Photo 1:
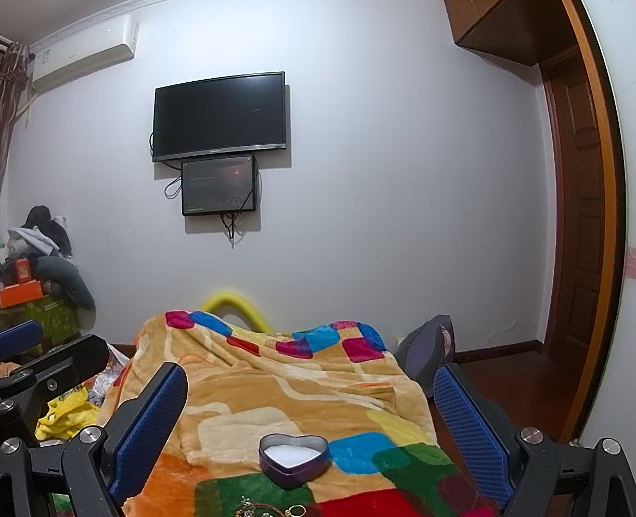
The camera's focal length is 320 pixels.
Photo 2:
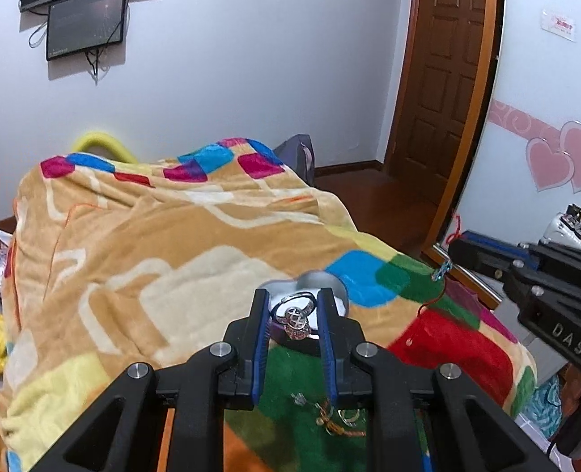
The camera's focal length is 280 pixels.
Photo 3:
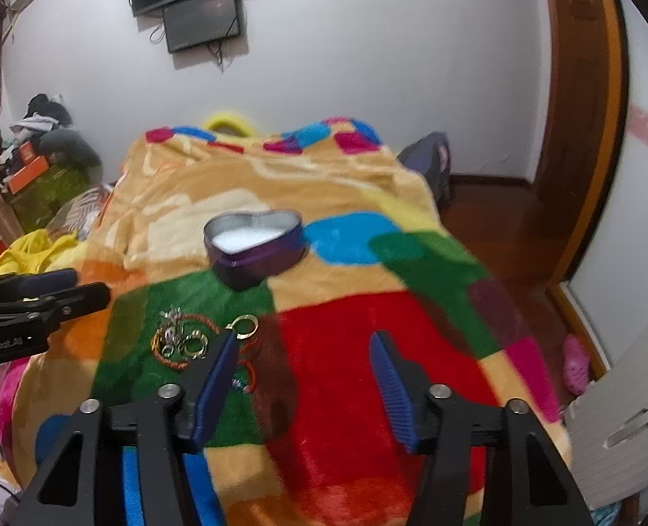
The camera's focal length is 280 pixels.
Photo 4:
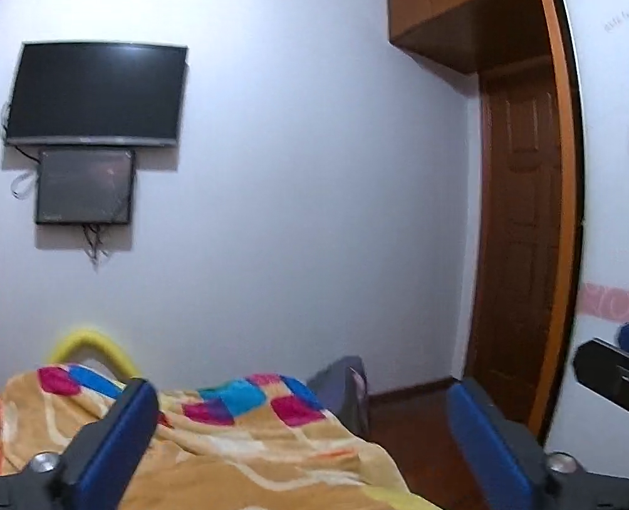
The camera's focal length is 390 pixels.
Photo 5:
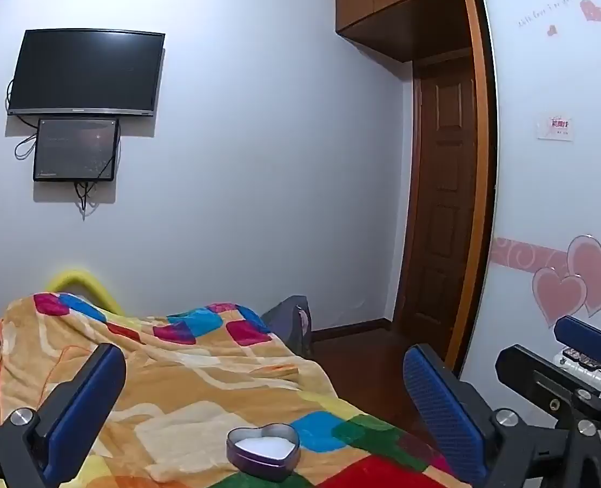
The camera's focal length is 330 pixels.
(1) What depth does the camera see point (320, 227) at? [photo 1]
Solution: Point (320, 227) sits about 1.7 m away.
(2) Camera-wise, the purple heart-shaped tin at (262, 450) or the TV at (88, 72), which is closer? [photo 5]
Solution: The purple heart-shaped tin is the nearer one.
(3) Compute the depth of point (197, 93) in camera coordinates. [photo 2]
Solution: 1.2 m from the camera.
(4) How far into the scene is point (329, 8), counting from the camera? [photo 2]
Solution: Somewhere near 1.2 m.
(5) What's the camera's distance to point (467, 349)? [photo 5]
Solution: 1.2 m, roughly.
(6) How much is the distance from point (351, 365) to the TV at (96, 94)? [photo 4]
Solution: It's about 1.6 m.
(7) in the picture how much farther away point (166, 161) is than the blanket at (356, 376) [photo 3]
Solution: It's 0.5 m farther away.
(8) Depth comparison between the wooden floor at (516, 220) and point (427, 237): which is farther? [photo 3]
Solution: The farther one is the wooden floor at (516, 220).
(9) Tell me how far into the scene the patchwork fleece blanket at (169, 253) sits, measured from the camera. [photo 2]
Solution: Around 0.3 m.
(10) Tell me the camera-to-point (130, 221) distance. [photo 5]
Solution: About 1.4 m.
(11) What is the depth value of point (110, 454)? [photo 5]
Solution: Somewhere near 0.3 m.
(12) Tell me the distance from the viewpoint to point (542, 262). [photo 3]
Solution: Depth: 1.1 m.
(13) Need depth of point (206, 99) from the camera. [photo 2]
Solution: Its depth is about 1.3 m.
